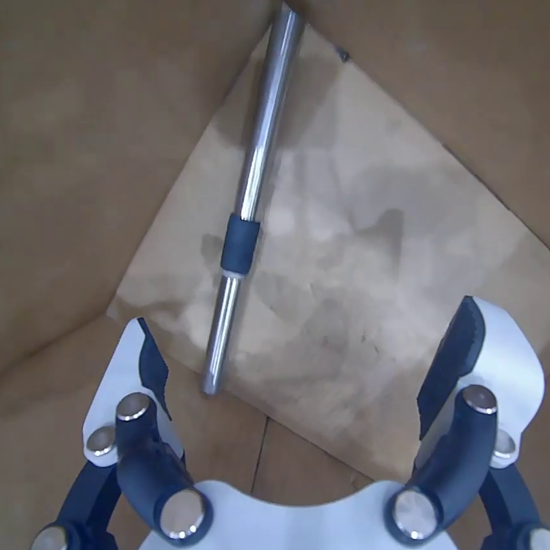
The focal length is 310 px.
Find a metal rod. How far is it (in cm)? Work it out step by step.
Location: (245, 206)
Edges: (207, 393), (292, 10)
Apparent span = √((292 − 207)² + (393 − 10)²) = 392 px
Real span ≈ 24.9 cm
Distance = focal length × real span ÷ apparent span = 310 × 24.9 ÷ 392 = 19.7 cm
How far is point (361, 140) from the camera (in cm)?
18.7
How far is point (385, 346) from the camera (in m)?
0.23
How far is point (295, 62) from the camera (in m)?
0.17
